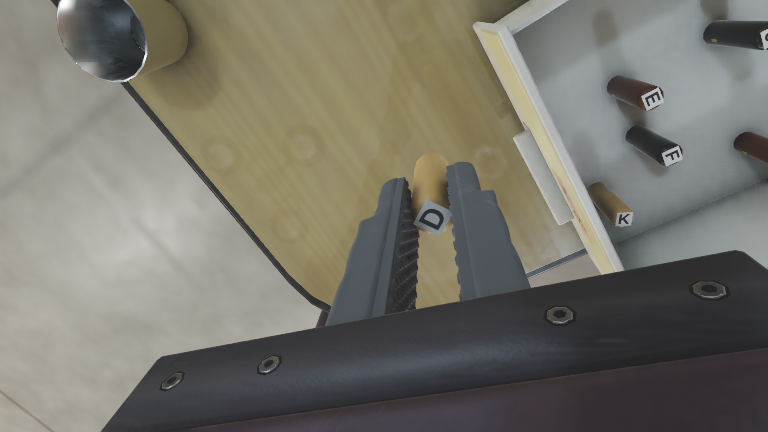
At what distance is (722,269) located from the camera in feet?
0.21

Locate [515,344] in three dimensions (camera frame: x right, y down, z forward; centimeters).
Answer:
(2.0, 1.9, 6.2)

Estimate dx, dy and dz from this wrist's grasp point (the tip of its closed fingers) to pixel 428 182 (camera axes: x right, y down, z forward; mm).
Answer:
(-2, -5, -8)

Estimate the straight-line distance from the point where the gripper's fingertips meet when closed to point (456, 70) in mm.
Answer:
226

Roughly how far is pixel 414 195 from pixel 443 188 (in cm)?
1.2

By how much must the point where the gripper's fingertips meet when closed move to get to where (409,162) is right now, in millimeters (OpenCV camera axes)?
(4, -44, 228)

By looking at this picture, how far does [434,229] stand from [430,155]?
0.06 meters

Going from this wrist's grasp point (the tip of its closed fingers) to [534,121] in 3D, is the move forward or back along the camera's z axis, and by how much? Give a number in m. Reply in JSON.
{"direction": "forward", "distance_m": 0.076}

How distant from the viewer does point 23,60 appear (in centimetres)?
116.1

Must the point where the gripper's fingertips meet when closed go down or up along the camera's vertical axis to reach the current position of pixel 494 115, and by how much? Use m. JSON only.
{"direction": "up", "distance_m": 0.084}

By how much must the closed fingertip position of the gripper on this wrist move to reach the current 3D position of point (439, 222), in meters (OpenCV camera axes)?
(0.001, 0.012, -0.019)

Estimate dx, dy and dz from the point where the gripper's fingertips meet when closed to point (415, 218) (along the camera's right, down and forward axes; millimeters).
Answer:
(-9, 10, -17)

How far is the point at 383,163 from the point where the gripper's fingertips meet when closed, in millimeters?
236

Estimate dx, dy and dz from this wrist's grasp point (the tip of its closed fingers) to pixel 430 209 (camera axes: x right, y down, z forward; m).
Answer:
(-0.003, 0.007, -0.021)

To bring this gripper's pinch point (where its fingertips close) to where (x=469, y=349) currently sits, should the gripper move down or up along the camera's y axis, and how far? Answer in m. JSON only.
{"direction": "down", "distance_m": 0.030}

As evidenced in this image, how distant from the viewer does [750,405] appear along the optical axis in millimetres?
44

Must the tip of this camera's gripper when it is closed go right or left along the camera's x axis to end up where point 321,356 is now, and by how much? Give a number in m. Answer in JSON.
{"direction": "left", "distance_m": 0.032}

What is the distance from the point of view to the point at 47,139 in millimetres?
1261

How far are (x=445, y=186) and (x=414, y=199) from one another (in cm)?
1.6

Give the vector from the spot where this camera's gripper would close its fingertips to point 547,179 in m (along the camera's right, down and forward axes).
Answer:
(0.112, -0.021, 0.156)
